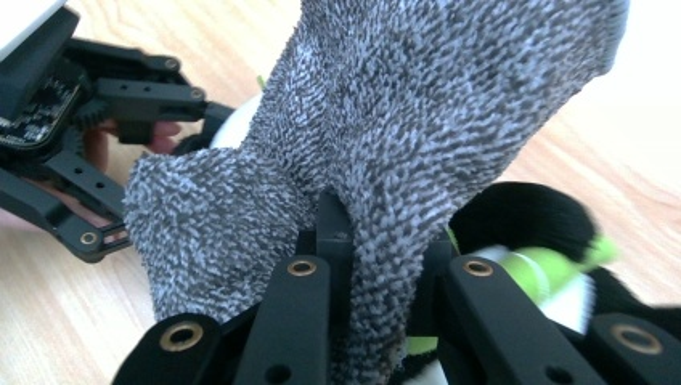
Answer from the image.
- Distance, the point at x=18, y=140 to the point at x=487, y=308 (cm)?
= 17
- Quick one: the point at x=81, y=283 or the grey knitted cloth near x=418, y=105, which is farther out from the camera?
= point at x=81, y=283
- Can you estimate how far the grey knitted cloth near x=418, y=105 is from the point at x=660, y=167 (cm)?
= 24
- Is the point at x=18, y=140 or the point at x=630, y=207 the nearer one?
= point at x=18, y=140
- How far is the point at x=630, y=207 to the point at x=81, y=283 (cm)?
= 37
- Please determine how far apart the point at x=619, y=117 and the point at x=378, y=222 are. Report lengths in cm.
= 25
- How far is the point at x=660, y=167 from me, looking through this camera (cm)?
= 22
